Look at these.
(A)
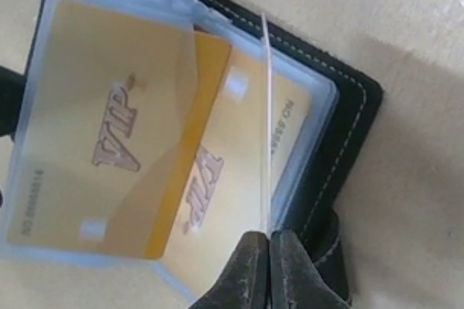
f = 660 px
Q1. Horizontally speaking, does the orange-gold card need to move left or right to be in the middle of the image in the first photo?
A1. right

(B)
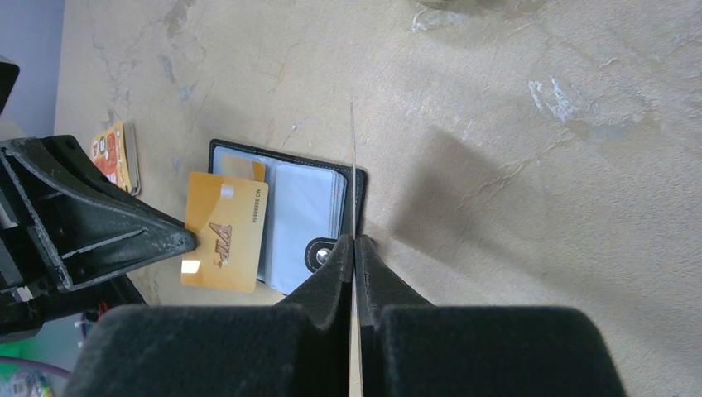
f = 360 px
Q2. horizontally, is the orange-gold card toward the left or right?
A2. left

